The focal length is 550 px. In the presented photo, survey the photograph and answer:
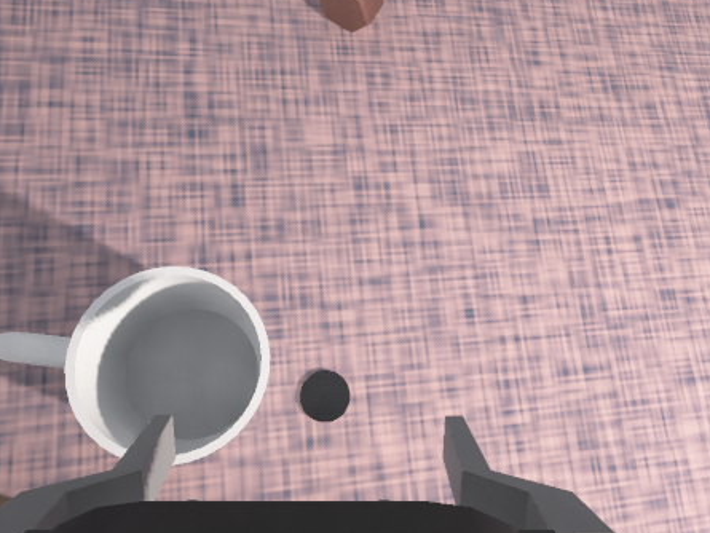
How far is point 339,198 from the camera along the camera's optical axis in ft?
1.00

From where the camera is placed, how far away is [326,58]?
323mm

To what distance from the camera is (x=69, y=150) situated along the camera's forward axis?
283 mm

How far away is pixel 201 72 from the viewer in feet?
1.00

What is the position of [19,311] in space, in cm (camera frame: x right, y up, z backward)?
(-15.8, -2.1, -26.1)

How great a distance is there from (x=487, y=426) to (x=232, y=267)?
0.16 m

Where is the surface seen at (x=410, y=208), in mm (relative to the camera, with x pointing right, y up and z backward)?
(31, 33, -310)

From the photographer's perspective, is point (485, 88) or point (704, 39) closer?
point (485, 88)

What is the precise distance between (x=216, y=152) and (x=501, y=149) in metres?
0.17

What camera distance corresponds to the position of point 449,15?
0.35 metres

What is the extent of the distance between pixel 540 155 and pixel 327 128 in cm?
13.0

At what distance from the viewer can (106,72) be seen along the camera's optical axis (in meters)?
0.30

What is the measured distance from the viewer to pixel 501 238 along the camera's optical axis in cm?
31.6

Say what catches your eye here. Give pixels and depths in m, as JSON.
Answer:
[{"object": "coin", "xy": [324, 396], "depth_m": 0.276}, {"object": "mug", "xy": [158, 359], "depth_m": 0.264}]

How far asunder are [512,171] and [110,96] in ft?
0.75

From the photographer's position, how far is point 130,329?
0.24 m
